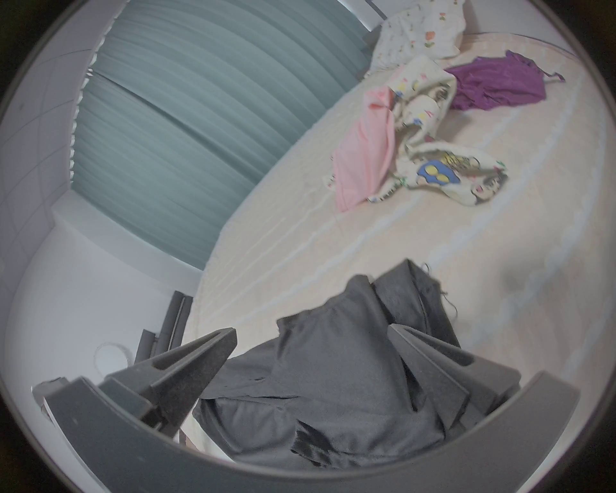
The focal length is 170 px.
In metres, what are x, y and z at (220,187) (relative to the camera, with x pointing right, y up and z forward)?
(-0.875, 0.589, 1.509)

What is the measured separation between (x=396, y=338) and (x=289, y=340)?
0.148 meters

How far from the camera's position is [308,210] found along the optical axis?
1.179ft

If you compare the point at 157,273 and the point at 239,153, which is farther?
the point at 157,273

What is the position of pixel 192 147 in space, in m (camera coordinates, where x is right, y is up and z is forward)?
(-1.041, 0.893, 1.184)

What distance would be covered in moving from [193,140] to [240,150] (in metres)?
0.450

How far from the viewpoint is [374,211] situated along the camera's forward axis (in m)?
0.218

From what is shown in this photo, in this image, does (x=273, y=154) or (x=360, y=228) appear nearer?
(x=360, y=228)

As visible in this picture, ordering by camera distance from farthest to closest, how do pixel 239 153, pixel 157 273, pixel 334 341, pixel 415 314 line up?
pixel 157 273 → pixel 239 153 → pixel 334 341 → pixel 415 314

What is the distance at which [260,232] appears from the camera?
1.751 feet

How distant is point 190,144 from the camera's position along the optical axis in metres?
1.163

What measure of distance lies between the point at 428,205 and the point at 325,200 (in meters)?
0.201

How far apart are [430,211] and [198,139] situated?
5.660ft

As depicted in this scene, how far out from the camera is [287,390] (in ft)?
0.502

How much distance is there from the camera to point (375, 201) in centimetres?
22.2

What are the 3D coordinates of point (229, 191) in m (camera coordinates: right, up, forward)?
(-0.786, 0.553, 1.549)

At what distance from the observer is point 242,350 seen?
0.289m

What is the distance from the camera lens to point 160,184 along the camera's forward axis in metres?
1.342

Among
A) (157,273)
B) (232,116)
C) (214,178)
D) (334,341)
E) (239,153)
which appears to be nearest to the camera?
(334,341)

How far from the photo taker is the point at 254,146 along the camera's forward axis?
49.97 inches

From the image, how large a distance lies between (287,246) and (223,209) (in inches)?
65.23

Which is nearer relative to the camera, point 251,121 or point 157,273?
point 251,121

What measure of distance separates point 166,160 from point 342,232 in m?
1.894
